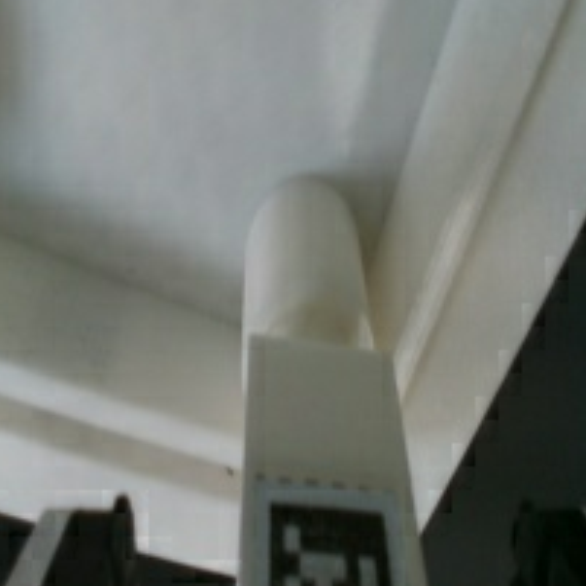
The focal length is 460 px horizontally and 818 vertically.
is the spot at (42, 537) more distant from the lens than the spot at (278, 278)
(1) No (2) Yes
Answer:
1
Which would the camera see as farther away: the spot at (552, 13) or the spot at (33, 351)?
(1) the spot at (33, 351) (2) the spot at (552, 13)
Answer:
1
Depth estimate for the spot at (30, 33), please.
(1) 20.3 cm (2) 3.0 cm (3) 5.7 cm (4) 10.8 cm
Answer:
4
Looking at this photo, what's the depth of the spot at (147, 141)?
(1) 92.0 cm (2) 11.8 cm (3) 46.4 cm (4) 23.4 cm
Answer:
2
Guess how far the spot at (453, 377) is from the lens.
(1) 11.8 cm (2) 18.6 cm
Answer:
1
